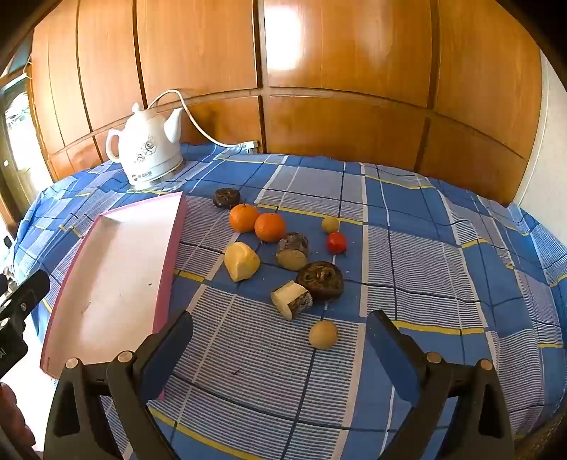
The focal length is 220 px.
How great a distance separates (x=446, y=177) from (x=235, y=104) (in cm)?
57.0

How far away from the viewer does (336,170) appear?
42.4 centimetres

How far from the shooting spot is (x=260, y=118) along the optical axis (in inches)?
18.30

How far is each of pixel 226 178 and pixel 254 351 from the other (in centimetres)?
32.7

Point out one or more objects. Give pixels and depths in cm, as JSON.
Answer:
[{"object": "small tan round fruit", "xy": [323, 334], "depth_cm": 17.1}, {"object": "dark shrivelled fruit", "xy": [320, 281], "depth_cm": 21.1}, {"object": "small red fruit", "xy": [336, 242], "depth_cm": 26.0}, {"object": "yellow chunk", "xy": [241, 261], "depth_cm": 22.4}, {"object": "dark round fruit", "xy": [226, 197], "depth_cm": 32.3}]

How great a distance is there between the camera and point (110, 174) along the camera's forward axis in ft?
1.771

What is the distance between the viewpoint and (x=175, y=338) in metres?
0.084

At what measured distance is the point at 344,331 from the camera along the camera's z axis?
0.193m

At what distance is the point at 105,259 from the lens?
10.26 inches

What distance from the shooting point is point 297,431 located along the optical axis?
127mm

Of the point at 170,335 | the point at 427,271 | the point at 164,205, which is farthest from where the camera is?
the point at 164,205

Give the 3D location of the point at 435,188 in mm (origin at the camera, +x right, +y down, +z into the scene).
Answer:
(329, -125, 359)

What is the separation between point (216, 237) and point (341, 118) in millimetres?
381

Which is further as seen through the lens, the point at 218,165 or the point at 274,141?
the point at 274,141

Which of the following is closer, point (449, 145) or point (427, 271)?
point (427, 271)

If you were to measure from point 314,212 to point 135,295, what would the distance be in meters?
0.276

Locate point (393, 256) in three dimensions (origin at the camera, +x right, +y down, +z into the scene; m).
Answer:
(0.153, 0.012, 0.262)

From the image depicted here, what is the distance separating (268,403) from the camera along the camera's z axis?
0.146 m
